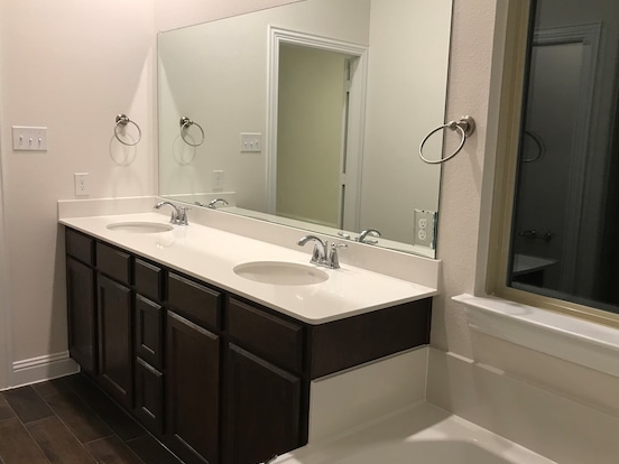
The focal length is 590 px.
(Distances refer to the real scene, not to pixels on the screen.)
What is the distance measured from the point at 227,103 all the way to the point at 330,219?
92cm

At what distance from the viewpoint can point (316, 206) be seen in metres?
2.37

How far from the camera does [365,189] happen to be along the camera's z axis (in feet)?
7.06

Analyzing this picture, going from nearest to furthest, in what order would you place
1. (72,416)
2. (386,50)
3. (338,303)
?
(338,303) → (386,50) → (72,416)

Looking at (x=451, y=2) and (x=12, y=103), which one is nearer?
(x=451, y=2)

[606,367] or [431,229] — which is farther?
[431,229]

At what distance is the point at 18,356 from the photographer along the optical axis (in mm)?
2967

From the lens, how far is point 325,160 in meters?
2.34

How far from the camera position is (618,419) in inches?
56.8

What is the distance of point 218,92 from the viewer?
288cm

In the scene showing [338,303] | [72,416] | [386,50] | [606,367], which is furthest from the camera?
[72,416]

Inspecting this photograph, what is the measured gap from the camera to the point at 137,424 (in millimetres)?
2612

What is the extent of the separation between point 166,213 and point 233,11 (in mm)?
1166

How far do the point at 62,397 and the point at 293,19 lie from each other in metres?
2.07

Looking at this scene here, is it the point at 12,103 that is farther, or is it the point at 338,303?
the point at 12,103

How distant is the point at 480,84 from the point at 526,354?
771mm

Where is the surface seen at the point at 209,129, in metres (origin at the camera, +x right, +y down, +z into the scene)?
(-0.51, -0.52, 2.99)

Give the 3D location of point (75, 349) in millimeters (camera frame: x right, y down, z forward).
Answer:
(-1200, 601, 3036)

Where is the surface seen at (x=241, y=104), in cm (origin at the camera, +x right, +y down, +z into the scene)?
(-32, -59, 274)

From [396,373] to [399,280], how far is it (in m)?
0.31

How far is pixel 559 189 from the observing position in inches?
64.6

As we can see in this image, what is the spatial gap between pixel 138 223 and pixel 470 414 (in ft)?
6.29

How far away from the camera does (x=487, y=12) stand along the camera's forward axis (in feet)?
5.37
